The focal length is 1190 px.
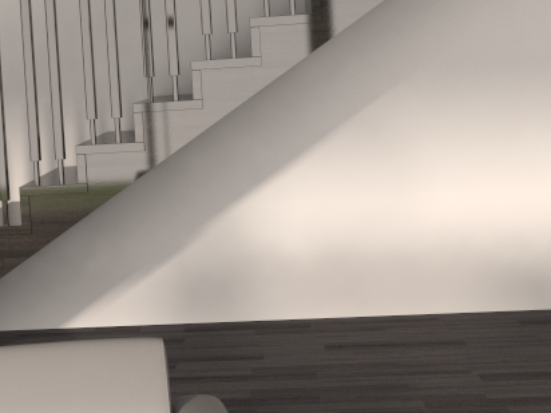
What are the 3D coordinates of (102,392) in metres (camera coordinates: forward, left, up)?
(2.96, 0.43, -0.46)

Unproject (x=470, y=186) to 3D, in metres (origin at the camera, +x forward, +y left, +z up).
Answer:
(6.37, -1.01, 0.11)

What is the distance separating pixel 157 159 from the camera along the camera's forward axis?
536cm

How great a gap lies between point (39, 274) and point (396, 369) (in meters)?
2.12

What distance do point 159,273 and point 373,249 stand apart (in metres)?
1.15

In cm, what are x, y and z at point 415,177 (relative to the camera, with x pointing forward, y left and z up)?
(636, -73, 16)

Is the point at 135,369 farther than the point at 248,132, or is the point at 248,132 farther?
the point at 248,132

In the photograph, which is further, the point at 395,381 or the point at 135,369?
the point at 395,381

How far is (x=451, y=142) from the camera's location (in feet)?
20.8

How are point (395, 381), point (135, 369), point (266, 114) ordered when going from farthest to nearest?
1. point (266, 114)
2. point (395, 381)
3. point (135, 369)

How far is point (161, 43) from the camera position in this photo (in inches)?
247

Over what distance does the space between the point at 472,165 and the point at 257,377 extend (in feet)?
5.88

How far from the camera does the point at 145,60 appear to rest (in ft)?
17.4

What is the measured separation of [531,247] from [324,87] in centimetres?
136

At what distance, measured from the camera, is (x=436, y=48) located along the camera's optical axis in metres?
6.28

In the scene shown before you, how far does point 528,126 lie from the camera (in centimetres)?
633

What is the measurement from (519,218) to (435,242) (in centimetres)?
45

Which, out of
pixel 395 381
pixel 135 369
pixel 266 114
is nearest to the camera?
pixel 135 369

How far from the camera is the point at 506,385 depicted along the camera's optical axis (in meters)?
5.08

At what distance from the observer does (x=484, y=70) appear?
20.6 ft

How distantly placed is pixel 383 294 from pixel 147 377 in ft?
11.7

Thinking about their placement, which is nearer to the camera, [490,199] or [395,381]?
[395,381]

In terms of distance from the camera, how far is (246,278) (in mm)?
6432
